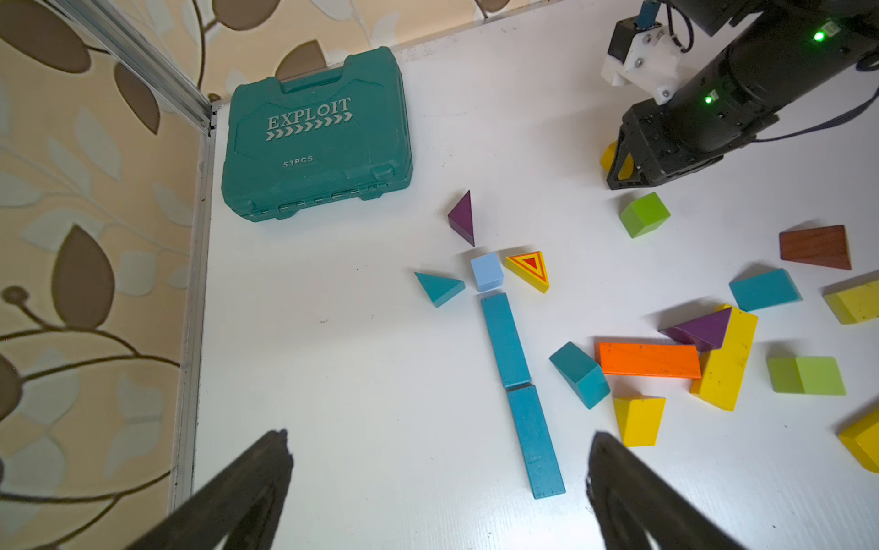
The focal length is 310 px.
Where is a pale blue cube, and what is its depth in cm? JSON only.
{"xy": [488, 271], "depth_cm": 33.2}
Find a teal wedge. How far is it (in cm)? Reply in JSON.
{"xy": [440, 287], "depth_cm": 33.6}
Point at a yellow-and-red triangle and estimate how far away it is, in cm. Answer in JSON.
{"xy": [529, 269], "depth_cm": 32.8}
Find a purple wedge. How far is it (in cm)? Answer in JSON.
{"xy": [463, 216], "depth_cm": 35.7}
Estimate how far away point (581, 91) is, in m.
0.415
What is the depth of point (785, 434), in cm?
27.8
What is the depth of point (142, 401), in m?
0.370
